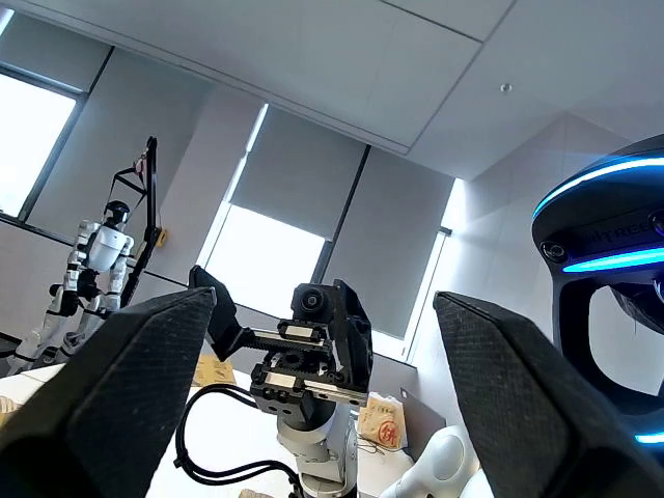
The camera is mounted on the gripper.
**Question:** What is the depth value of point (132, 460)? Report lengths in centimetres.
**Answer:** 6.1 centimetres

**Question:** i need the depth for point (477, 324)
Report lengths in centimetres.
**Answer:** 7.4 centimetres

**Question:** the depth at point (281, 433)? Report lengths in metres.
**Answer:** 0.253 metres

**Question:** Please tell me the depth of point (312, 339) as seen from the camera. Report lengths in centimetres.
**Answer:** 21.9 centimetres

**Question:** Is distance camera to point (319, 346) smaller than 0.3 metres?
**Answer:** yes

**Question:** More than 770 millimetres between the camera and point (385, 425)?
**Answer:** yes

